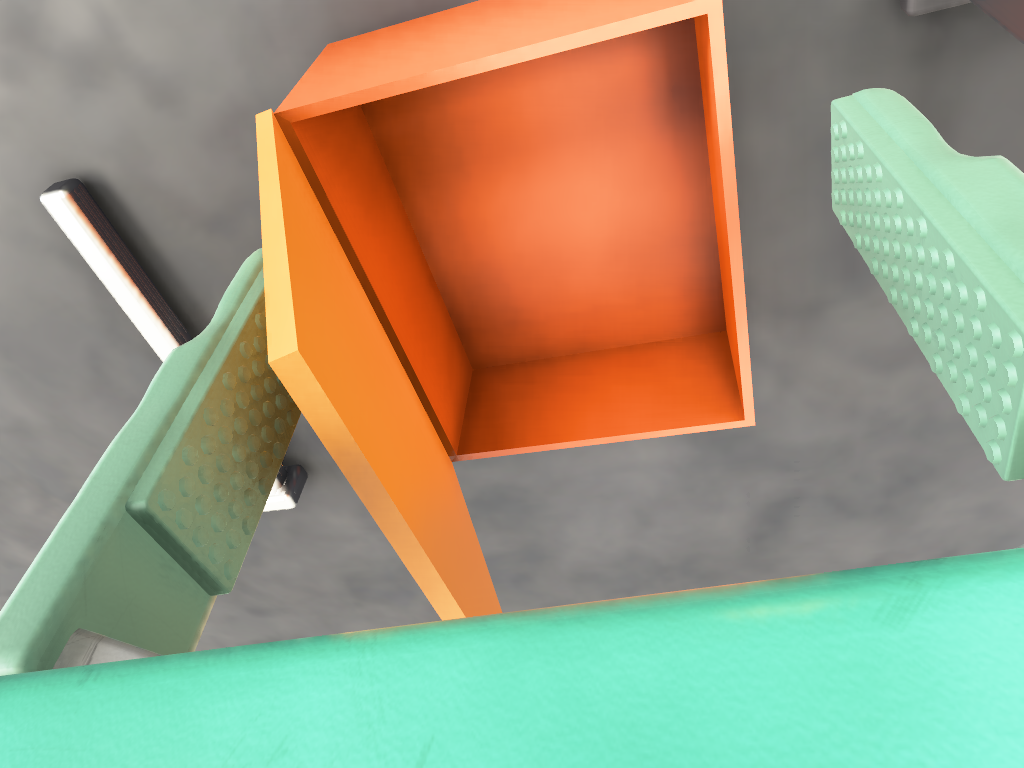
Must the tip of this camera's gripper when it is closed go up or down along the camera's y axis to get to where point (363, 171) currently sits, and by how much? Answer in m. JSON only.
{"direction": "up", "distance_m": 0.031}

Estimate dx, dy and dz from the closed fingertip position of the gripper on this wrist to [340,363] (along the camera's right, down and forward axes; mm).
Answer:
(-36, 28, -25)

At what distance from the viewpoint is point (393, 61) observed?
17.5 cm

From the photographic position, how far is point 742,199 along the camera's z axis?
8.98 inches

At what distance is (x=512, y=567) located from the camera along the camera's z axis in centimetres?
38.8

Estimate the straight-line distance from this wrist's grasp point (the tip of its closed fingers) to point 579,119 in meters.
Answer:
0.08

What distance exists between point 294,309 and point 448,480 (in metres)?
0.12

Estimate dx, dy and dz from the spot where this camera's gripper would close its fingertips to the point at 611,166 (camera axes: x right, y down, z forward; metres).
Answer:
(0.023, -0.036, 0.078)

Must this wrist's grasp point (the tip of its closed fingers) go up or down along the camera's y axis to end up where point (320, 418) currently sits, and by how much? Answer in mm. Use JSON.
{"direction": "down", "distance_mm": 36}

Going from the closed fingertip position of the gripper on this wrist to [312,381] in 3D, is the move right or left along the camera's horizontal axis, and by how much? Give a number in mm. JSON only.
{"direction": "left", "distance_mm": 34}

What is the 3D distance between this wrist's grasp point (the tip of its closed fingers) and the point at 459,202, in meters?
0.10

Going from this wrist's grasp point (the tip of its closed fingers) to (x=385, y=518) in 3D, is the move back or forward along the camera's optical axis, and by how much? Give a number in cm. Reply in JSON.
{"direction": "back", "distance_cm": 2.9}

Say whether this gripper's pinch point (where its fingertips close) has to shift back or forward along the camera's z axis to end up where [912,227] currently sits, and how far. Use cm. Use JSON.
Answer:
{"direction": "back", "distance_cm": 4.5}

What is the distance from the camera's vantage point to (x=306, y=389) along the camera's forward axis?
9.5cm

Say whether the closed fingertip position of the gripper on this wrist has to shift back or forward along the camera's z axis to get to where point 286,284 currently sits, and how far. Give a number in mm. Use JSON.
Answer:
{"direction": "back", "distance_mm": 38}

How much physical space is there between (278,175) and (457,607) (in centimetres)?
8.9

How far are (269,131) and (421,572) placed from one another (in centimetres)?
10.3

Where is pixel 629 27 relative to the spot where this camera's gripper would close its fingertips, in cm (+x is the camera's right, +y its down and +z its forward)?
(1.7, -4.4, 0.9)

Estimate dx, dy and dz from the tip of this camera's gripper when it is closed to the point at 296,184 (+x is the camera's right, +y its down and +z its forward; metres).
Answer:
(-0.056, -0.013, 0.016)

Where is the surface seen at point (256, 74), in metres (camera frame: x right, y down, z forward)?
(-0.076, -0.092, 0.214)
